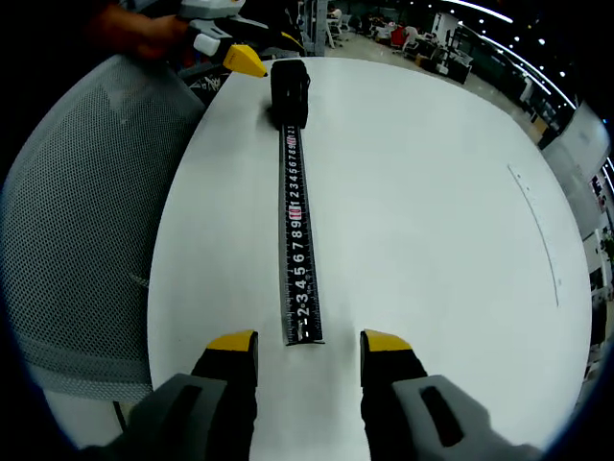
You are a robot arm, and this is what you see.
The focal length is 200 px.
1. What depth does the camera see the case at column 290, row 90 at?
Depth: 18.8 cm.
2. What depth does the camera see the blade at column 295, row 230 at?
Depth: 15.9 cm.
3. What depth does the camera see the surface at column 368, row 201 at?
Depth: 18.6 cm.
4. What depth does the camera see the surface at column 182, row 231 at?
Depth: 17.1 cm.
